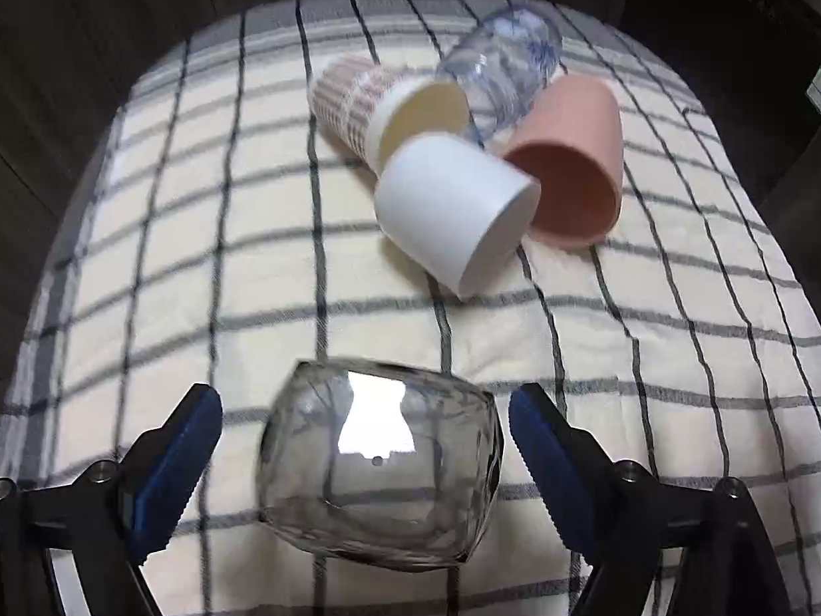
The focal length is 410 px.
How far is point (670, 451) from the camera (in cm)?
15.9
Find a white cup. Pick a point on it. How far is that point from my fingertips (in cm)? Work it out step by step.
Where the fingertips would meet: pixel (365, 384), depth: about 13.1 cm
White cup: pixel (453, 207), depth: about 16.8 cm
Forward = object depth - fingertip depth = 16.8 - 13.1 = 3.7 cm
Right of the fingertips: about 3.7 cm
Down from the fingertips: about -6.5 cm
Total distance = sqrt(forward^2 + right^2 + down^2) = sqrt(3.7^2 + 3.7^2 + (-6.5)^2) = 8.3 cm
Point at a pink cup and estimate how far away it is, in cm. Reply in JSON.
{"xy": [567, 144], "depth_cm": 16.9}
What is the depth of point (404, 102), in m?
0.195
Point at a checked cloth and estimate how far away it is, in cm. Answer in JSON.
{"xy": [231, 251], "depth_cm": 23.3}
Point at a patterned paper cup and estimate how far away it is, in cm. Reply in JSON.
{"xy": [371, 104], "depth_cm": 20.6}
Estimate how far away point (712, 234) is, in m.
0.220
